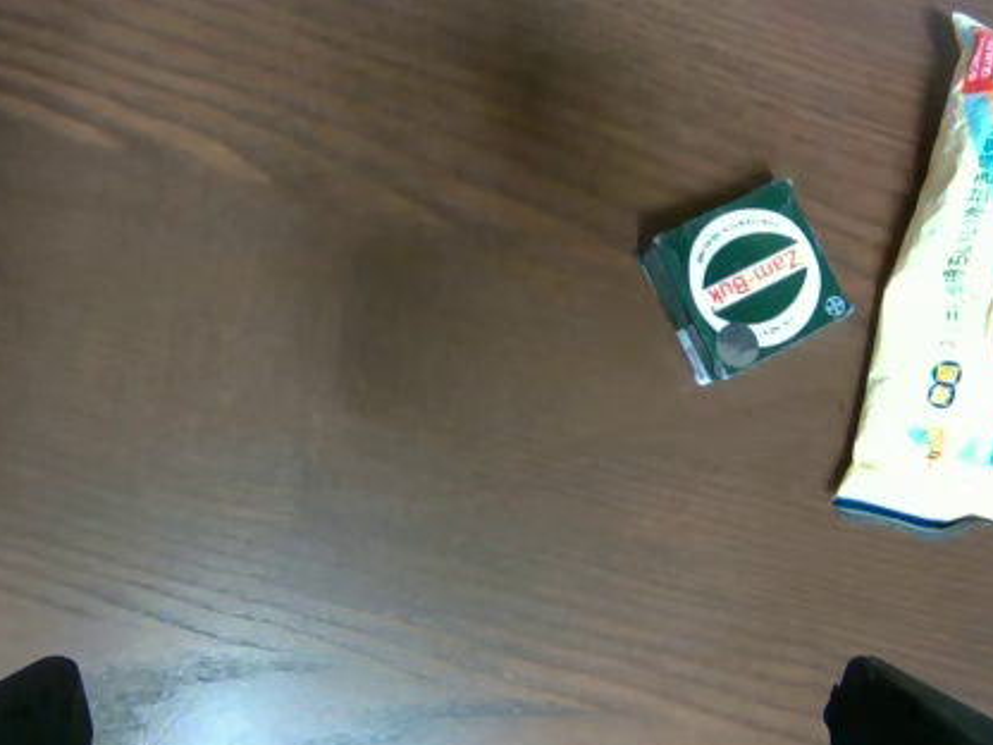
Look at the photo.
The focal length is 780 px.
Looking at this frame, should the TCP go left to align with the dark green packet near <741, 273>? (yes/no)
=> no
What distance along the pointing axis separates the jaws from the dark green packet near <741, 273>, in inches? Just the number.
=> 9
